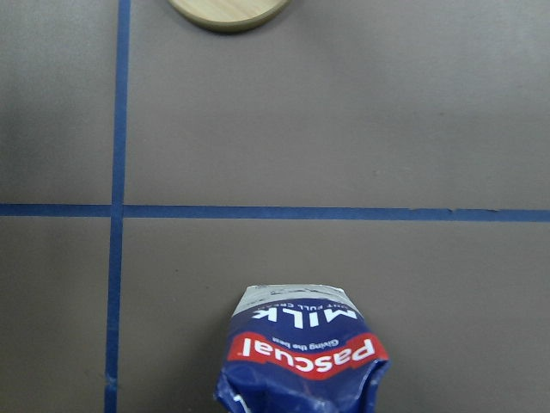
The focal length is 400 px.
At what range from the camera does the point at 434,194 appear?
318 mm

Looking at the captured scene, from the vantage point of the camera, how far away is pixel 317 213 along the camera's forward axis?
318 millimetres

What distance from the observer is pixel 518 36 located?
324 millimetres

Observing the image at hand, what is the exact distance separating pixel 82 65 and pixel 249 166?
6.27 inches

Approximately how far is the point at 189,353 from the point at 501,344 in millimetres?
245

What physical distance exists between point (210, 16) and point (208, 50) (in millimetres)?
25

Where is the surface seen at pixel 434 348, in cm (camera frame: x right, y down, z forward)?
(12.4, 10.9, 31.3)

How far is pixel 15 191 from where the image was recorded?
32.0 cm

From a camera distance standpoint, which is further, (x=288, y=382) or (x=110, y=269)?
(x=110, y=269)

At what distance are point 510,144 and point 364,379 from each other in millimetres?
260

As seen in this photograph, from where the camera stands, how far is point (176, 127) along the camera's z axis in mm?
322

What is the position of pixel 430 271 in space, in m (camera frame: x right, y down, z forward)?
(0.123, 0.049, 0.315)

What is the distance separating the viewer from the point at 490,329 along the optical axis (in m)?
0.313

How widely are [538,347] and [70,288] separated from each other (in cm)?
37.1

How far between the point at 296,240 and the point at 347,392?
180mm

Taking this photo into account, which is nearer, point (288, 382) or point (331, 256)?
point (288, 382)

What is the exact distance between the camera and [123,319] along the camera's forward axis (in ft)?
1.032

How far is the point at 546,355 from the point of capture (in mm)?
312

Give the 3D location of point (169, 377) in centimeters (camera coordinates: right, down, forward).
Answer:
(-8.2, 13.1, 31.2)

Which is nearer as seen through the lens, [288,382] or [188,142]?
[288,382]

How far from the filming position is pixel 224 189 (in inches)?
12.57
